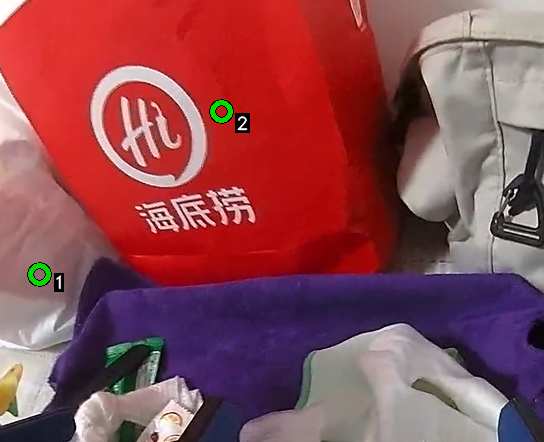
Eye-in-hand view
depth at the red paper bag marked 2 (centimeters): 23
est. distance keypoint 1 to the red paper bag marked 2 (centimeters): 23
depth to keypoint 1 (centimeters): 34
